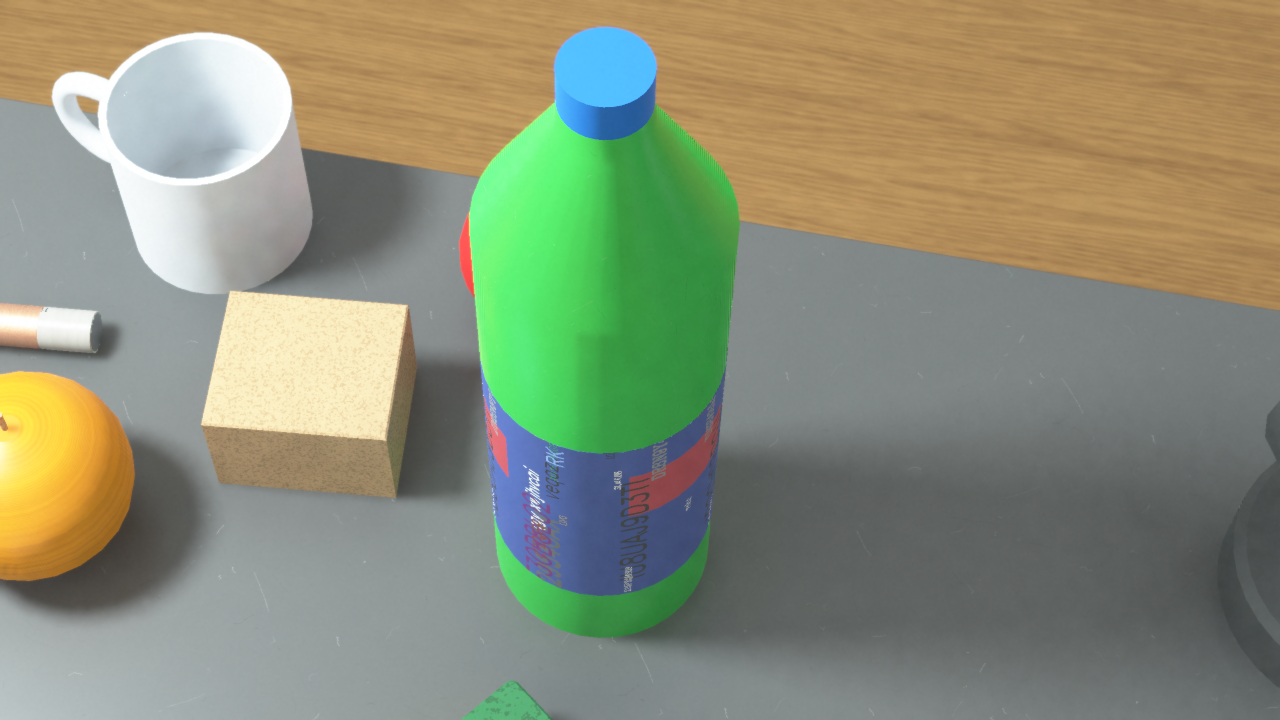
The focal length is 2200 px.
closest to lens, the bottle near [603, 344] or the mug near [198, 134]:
The bottle
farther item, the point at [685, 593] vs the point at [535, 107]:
The point at [535, 107]
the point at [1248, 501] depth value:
89.0 centimeters
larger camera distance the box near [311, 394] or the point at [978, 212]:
The point at [978, 212]
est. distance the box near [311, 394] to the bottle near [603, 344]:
22.7 centimeters
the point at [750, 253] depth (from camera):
98.8 centimeters
